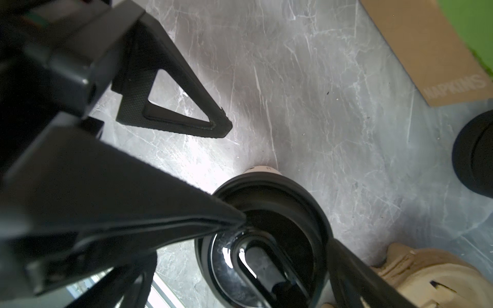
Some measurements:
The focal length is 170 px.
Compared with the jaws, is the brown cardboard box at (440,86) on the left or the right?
right
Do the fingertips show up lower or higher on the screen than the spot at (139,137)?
lower
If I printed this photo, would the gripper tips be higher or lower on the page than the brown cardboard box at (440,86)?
lower
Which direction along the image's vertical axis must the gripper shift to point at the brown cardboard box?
up
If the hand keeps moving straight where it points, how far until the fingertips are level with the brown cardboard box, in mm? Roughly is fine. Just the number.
111
